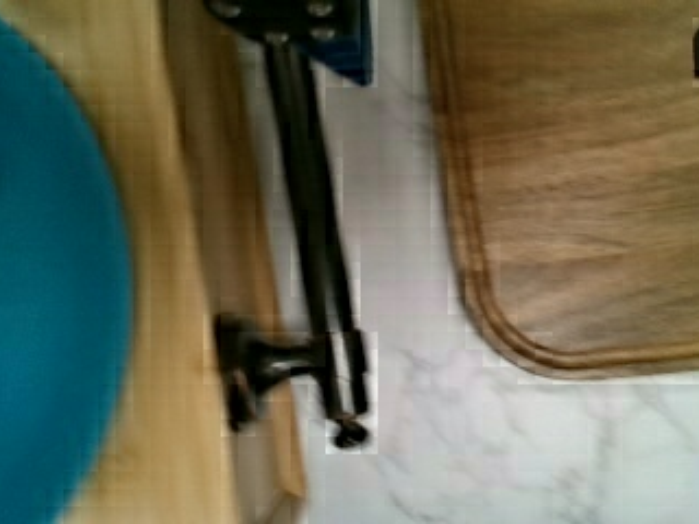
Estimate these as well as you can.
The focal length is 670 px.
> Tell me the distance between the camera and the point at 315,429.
0.377m.
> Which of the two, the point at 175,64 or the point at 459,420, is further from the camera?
I think the point at 459,420.
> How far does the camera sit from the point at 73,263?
Depth: 0.249m.
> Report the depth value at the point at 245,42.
Close to 0.395m.
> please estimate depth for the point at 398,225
It's 0.377m away.
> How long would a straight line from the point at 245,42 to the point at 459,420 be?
0.247m or so.
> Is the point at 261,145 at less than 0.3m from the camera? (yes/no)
no
